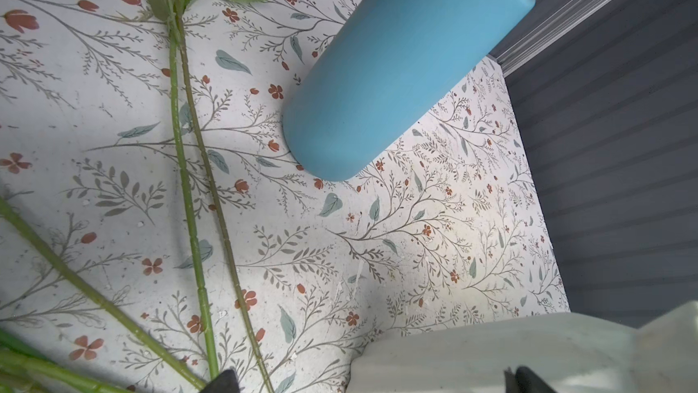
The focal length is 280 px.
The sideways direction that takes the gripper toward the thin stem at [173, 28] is left.
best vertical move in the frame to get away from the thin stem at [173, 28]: down
